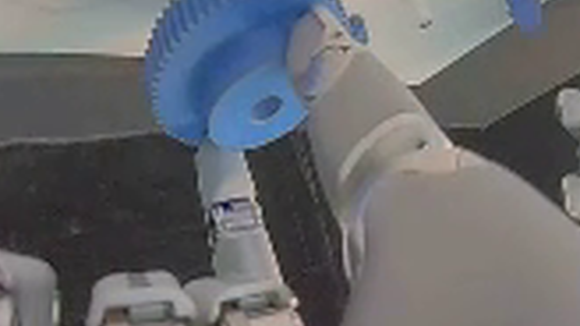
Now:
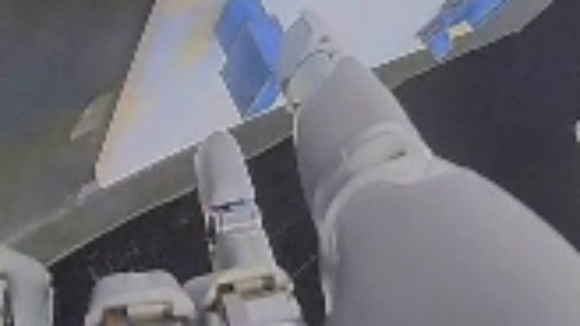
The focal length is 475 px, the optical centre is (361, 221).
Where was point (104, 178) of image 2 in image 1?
out of view
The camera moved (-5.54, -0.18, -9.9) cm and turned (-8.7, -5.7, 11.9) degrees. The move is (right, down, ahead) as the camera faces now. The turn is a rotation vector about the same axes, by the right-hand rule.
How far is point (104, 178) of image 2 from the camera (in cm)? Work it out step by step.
Same point in image 1: out of view, so can't triangulate
Estimated depth ≈ 18.1 cm
